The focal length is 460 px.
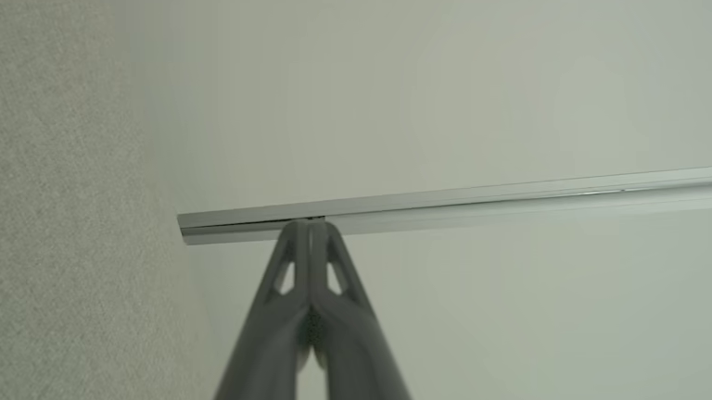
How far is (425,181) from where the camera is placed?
0.718 metres

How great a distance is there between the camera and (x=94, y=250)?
0.865ft

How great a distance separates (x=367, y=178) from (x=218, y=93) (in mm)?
258

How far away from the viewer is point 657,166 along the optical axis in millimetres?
717

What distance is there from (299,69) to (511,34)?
29.6 cm

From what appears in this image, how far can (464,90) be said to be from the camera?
666 mm

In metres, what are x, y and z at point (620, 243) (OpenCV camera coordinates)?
(0.434, 0.072, 0.771)

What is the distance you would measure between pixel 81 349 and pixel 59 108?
0.452 ft

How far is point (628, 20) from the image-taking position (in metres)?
0.635

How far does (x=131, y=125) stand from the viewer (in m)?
0.340

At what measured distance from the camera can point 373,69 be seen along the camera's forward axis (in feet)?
2.129

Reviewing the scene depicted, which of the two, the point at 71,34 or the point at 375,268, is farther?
the point at 375,268

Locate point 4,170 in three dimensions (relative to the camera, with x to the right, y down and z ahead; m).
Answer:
(-0.165, -0.014, 0.198)

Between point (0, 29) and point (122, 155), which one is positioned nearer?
point (0, 29)

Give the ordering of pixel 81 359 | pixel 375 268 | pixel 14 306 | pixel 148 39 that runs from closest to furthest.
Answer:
pixel 14 306, pixel 81 359, pixel 148 39, pixel 375 268

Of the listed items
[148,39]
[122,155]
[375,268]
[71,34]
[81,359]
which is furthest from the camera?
[375,268]

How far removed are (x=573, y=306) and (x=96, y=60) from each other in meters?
0.809

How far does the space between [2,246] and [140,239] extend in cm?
13.8

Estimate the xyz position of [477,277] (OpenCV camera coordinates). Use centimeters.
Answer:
(20.6, 13.3, 78.8)

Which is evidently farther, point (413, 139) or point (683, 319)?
point (683, 319)

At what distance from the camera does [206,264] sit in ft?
2.447

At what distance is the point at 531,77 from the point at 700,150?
0.294 meters

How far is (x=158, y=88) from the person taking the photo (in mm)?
644
